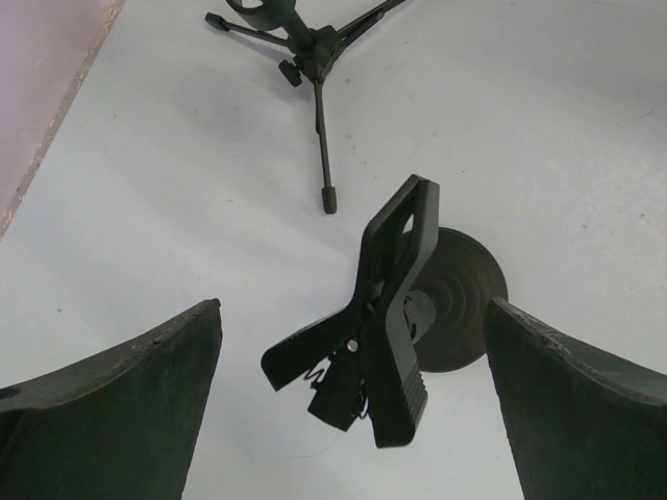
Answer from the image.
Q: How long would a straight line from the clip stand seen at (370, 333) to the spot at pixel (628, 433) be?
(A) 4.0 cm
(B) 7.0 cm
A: (B) 7.0 cm
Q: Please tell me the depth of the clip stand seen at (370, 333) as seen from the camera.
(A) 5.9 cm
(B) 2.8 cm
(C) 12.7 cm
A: (C) 12.7 cm
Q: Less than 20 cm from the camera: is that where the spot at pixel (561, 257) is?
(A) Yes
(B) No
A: (B) No
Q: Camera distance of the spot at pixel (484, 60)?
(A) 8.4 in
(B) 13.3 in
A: (B) 13.3 in
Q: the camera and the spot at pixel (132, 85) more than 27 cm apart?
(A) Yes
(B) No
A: (A) Yes
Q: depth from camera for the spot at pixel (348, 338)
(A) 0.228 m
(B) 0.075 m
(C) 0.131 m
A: (C) 0.131 m
